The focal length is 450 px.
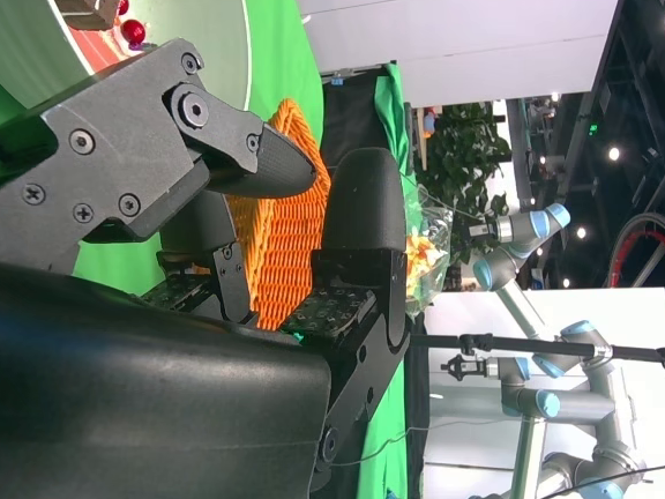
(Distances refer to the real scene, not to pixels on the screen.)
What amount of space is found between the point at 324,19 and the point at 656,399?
2.343 m

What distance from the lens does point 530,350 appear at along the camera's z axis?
87.1 cm

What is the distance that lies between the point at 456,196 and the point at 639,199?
2359 millimetres

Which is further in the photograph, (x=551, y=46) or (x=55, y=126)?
(x=551, y=46)

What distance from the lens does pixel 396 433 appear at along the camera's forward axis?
973 mm

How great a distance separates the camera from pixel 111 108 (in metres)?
0.078

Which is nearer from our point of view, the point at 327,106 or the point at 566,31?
the point at 327,106

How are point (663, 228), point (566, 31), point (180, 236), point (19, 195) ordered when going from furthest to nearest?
point (663, 228)
point (566, 31)
point (180, 236)
point (19, 195)

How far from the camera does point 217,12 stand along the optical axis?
33.3 cm

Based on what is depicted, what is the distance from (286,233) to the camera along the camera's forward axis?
0.557 meters

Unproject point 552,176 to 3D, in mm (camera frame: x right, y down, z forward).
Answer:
(2594, -864, 5261)

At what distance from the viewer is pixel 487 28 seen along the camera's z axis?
94.32 inches

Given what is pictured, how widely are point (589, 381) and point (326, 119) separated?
4.163 feet

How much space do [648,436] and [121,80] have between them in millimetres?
1917

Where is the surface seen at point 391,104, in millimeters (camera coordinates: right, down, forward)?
(160, -389, 1210)

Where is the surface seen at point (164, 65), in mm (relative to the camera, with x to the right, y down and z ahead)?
(-33, -36, 87)

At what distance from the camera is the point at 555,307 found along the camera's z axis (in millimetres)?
1770

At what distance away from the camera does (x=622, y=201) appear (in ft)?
16.850

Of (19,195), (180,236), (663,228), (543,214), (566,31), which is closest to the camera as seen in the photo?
(19,195)

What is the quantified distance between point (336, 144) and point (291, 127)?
72.8cm

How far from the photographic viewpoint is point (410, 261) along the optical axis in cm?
109.0

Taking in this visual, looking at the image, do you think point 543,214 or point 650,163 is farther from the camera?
point 650,163

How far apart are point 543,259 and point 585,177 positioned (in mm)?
1071
